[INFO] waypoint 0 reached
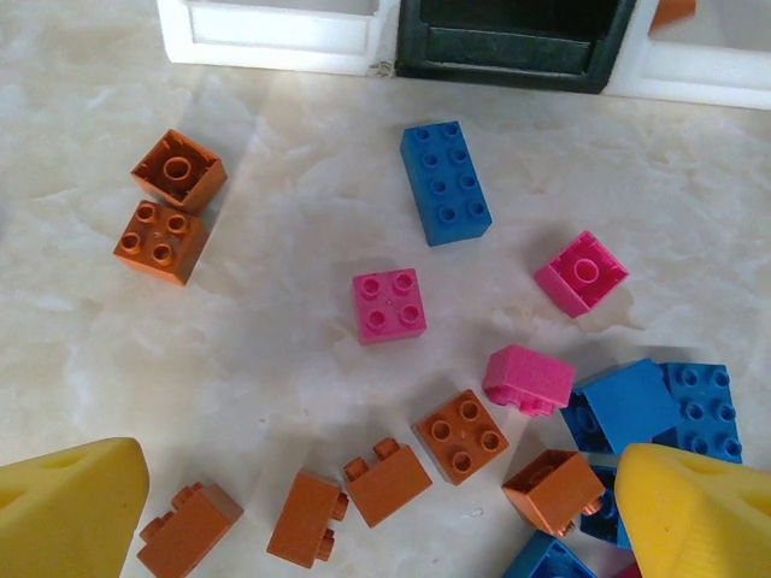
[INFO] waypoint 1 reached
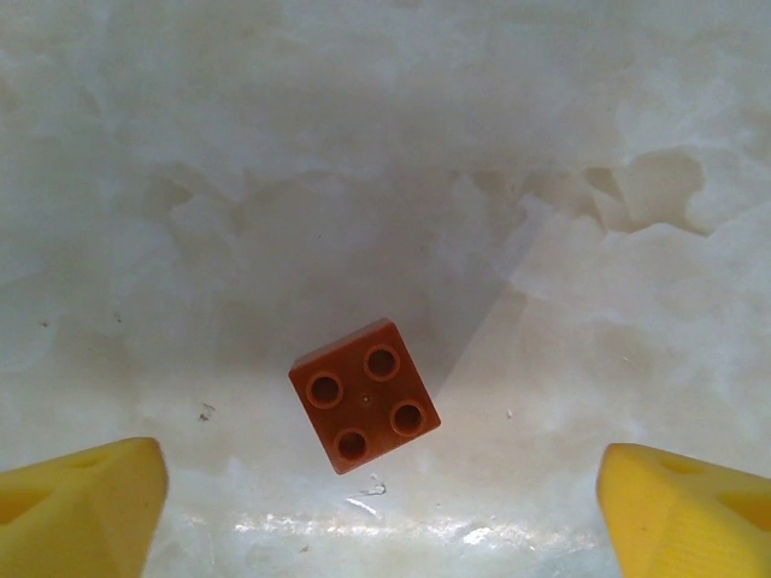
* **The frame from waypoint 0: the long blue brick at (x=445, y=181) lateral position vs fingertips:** right by 3 cm
